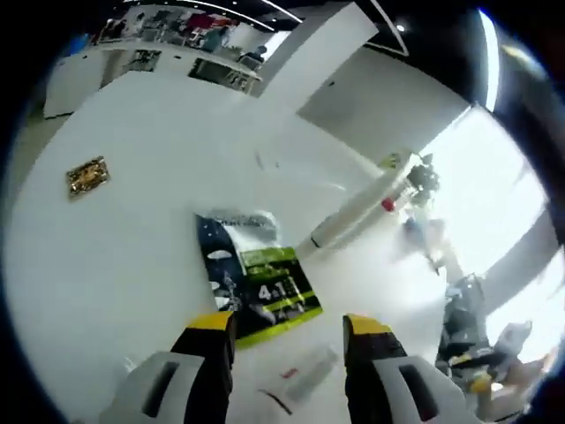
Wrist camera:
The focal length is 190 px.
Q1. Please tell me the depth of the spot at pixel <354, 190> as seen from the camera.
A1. The spot at pixel <354, 190> sits about 61 centimetres away.

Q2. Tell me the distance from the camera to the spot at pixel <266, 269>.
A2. The spot at pixel <266, 269> sits about 21 centimetres away.

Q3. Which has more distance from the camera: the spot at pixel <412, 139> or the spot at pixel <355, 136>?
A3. The spot at pixel <355, 136> sits farther back.

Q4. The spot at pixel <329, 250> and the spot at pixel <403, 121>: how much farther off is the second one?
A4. 155 centimetres farther.

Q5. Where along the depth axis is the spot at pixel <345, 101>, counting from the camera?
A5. Around 237 centimetres.

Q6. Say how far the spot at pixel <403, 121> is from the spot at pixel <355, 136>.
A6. Roughly 79 centimetres in a straight line.

